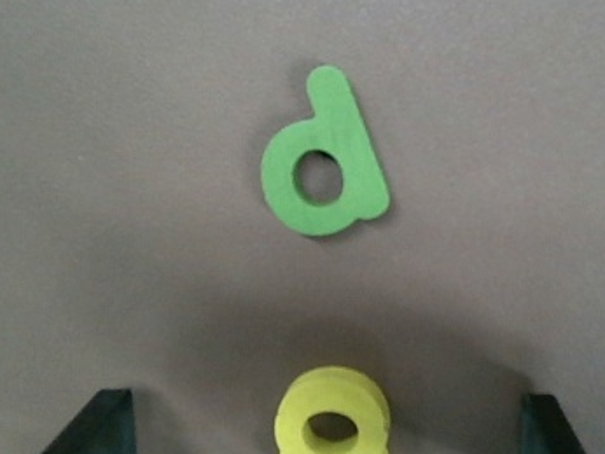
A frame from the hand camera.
Please tell me the depth of pixel [478, 199] as seen from the camera. In m, please. Answer in JSON. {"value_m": 0.142}
Depth estimate for the yellow letter at [333, 428], please. In m, please. Answer in JSON. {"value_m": 0.156}
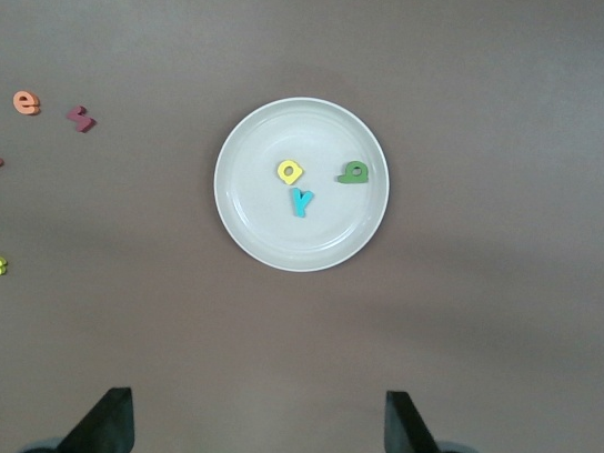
Please tell me the depth of the green letter at [354, 172] as seen from the camera. In m, please. Answer in JSON. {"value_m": 0.501}
Depth estimate for the yellow letter at [288, 172], please. In m, please. Answer in JSON. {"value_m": 0.505}
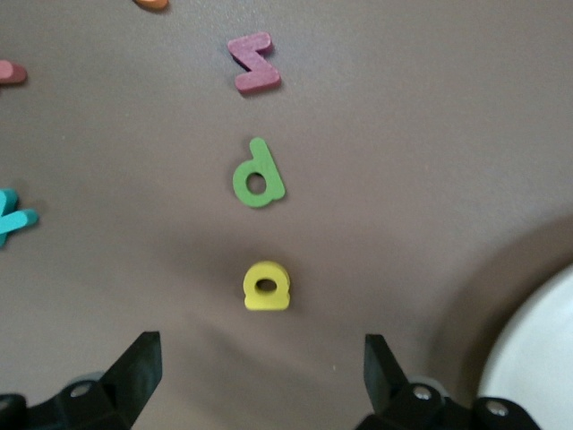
Please tell me the depth of the yellow round-bowled letter at [266, 287] as seen from the camera. In m, please. Answer in JSON. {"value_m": 0.192}
Depth estimate for pixel [559, 30], please. In m, please. Answer in JSON. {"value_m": 0.166}
